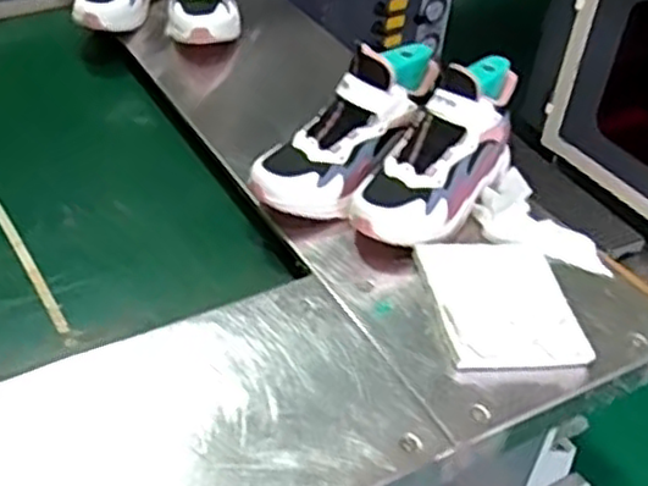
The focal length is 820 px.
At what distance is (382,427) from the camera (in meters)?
0.695

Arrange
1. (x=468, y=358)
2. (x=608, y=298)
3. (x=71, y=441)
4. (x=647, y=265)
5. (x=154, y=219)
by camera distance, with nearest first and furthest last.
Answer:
1. (x=71, y=441)
2. (x=468, y=358)
3. (x=608, y=298)
4. (x=154, y=219)
5. (x=647, y=265)

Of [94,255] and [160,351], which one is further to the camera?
[94,255]

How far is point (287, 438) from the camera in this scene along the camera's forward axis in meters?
0.686

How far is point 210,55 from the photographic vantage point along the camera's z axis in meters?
1.176

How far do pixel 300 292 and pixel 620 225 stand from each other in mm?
1809

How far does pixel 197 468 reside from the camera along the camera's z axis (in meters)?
0.661

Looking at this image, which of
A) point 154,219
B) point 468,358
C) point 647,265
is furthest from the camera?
point 647,265

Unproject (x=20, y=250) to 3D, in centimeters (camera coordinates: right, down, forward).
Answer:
(-32.6, 0.9, 86.7)

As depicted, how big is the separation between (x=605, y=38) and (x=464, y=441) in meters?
1.626

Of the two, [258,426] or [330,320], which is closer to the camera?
[258,426]

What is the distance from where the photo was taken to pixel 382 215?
2.753 ft

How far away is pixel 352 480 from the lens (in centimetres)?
65.8

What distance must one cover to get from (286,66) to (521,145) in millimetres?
792

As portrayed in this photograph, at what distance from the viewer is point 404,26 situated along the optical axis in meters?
2.072

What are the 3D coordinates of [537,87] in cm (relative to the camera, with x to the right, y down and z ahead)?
(57.7, -42.1, 224.8)

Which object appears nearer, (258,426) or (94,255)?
(258,426)

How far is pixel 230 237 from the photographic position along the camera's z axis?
0.885 m

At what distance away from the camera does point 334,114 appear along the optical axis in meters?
0.891

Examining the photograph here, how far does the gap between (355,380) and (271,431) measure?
3.62 inches

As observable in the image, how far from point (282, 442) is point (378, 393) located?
0.098 meters

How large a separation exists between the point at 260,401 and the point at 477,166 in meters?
0.364

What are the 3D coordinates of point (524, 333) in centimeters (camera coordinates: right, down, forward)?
(18.4, 8.4, 76.5)
